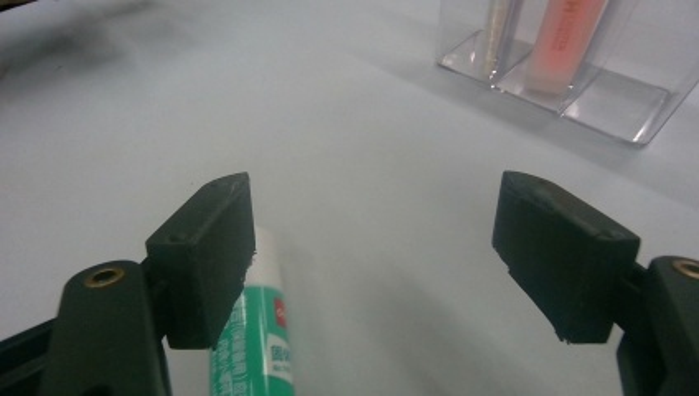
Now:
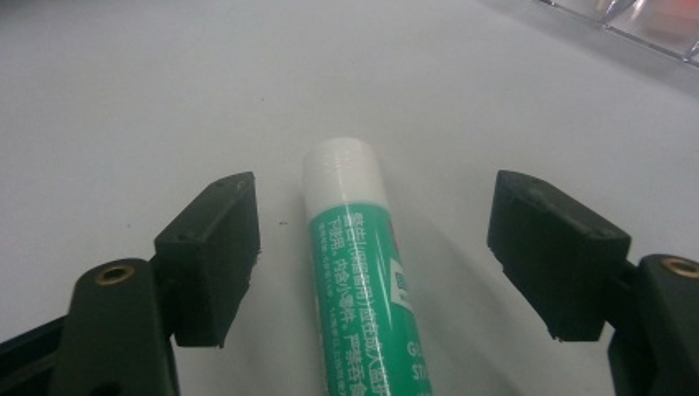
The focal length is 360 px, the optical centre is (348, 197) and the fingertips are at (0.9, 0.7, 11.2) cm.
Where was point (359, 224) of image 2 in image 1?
[242, 306]
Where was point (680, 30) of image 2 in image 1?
[552, 89]
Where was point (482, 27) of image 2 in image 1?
[390, 96]
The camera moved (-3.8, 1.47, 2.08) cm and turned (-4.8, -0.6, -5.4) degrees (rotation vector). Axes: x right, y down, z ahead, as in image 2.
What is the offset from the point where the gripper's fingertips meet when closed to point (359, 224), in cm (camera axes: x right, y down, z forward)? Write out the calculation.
Match in image 1: (242, 306)
Lens distortion: small
Without the rotation = (242, 306) rotated by (4.8, 0.6, 5.4) degrees = (240, 264)
Disparity in x = 240 - 359 = -119 px
Pixels from centre = 240 - 348 = -108 px
Depth = (focal length * move right - pixels from centre * move ahead) / disparity = (360 * (-3.8) - (-108) * 2.08) / (-119) = (-1368 - (-224.64)) / (-119) = -1143.36 / (-119) = 9.6 cm
Right of the camera = (x - centre x) * depth / focal length = (359 - 348) * 9.6 / 360 = 0.3 cm
Down from the camera = (y - centre y) * depth / focal length = (224 - 197) * 9.6 / 360 = 0.7 cm
From the fingertips = (right, down, depth) - fingertips = (0.3, 0.7, 9.6) - (0.9, 0.7, 11.2) = (-0.6, 0.0, -1.6) cm
Between the fingers? yes
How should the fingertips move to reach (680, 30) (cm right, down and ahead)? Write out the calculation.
Match in image 1: (552, 89)
Lens distortion: small
Without the rotation = (552, 89) rotated by (4.8, 0.6, 5.4) degrees = (574, 75)
Disparity in x = 574 - 680 = -106 px
Pixels from centre = 574 - 348 = 226 px
Depth = (focal length * move right - pixels from centre * move ahead) / disparity = (360 * (-3.8) - 226 * 2.08) / (-106) = (-1368 - 470.08) / (-106) = -1838.08 / (-106) = 17.3 cm
Right of the camera = (x - centre x) * depth / focal length = (680 - 348) * 17.3 / 360 = 16.0 cm
Down from the camera = (y - centre y) * depth / focal length = (30 - 197) * 17.3 / 360 = -8.0 cm
From the fingertips = (right, down, depth) - fingertips = (16.0, -8.0, 17.3) - (0.9, 0.7, 11.2) = (15.1, -8.7, 6.1) cm
Between the fingers? no
